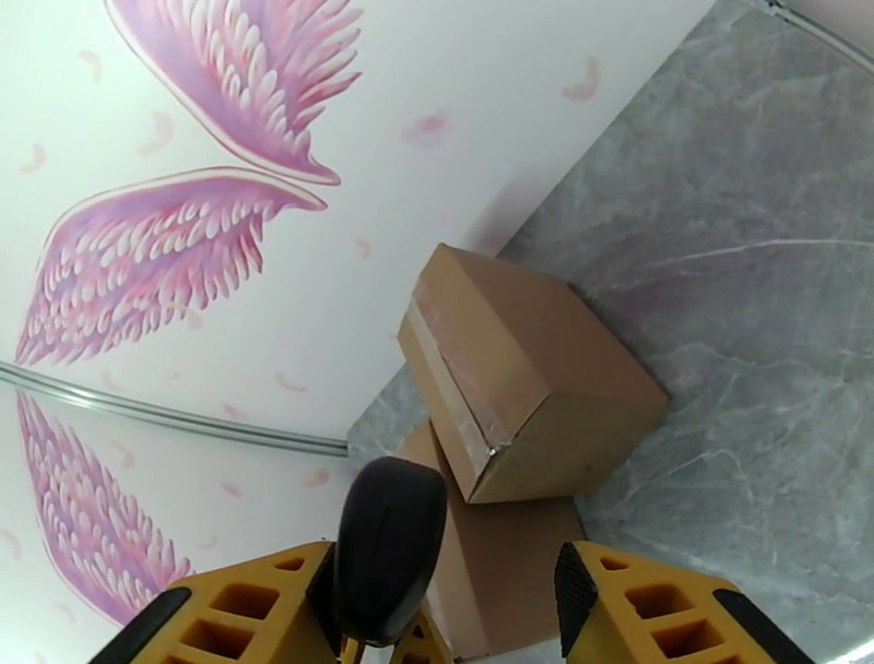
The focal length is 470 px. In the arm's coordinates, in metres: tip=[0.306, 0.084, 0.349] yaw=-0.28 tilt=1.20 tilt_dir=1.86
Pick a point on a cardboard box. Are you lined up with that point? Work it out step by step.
Cardboard box: pixel (524, 382)
Going straight down, the gripper lands at: (795, 492)
Offset right in the image ~ -0.142 m
Offset up in the image ~ 0.110 m
Image right, in the arm's axes = (cos(yaw), sin(yaw)) = (cos(-0.28), sin(-0.28)) = (0.961, -0.276)
Image up, in the arm's axes = (-sin(yaw), cos(yaw)) = (0.276, 0.961)
Move = offset right * image right + offset up * image up = -0.142 * (0.961, -0.276) + 0.110 * (0.276, 0.961) = (-0.106, 0.145) m
Target = tip + move = (0.306, 0.084) + (-0.106, 0.145) = (0.200, 0.229) m
Distance to move = sqrt((-0.106)**2 + 0.145**2) = 0.180 m
Lined up (within 0.02 m)? 0.180 >= 0.02, so no
